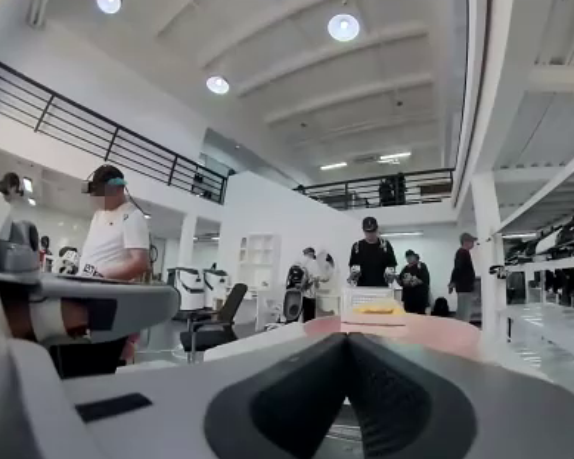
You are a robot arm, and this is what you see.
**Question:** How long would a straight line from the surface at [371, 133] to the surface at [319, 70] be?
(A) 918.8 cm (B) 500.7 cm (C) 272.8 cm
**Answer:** (C) 272.8 cm

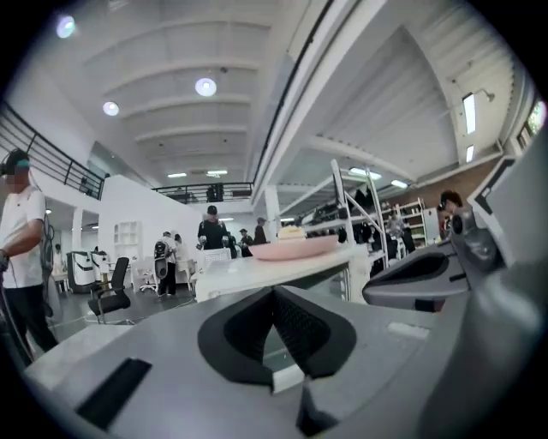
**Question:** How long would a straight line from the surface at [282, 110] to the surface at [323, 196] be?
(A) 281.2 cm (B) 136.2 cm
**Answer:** (B) 136.2 cm

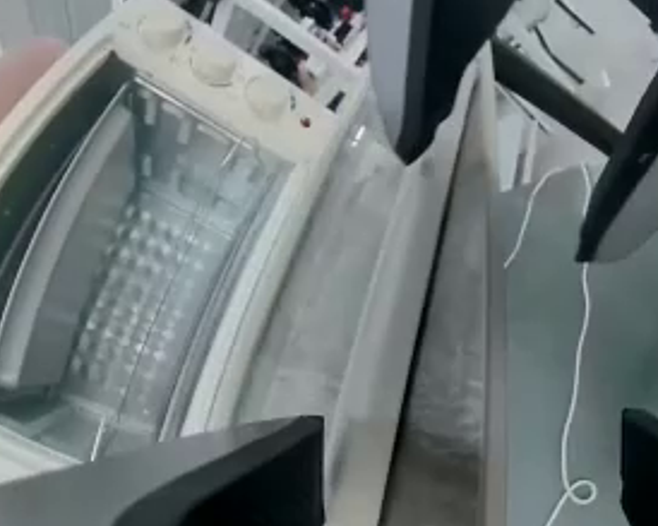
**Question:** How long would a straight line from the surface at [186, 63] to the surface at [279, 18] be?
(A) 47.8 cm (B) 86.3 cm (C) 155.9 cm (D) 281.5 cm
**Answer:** (B) 86.3 cm

